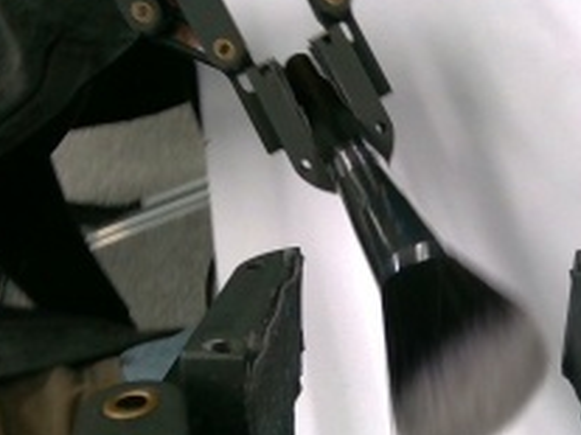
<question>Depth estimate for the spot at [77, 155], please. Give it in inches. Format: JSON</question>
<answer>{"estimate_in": 64.0}</answer>
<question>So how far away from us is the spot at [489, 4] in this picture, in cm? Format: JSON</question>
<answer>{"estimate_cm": 31.8}</answer>
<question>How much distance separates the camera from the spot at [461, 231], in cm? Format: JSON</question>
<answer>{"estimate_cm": 23.6}</answer>
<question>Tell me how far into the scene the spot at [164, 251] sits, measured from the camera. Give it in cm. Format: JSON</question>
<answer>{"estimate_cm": 126.0}</answer>
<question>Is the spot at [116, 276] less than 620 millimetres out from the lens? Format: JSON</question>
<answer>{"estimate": false}</answer>
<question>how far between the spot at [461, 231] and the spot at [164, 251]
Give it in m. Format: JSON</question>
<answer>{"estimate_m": 1.072}</answer>
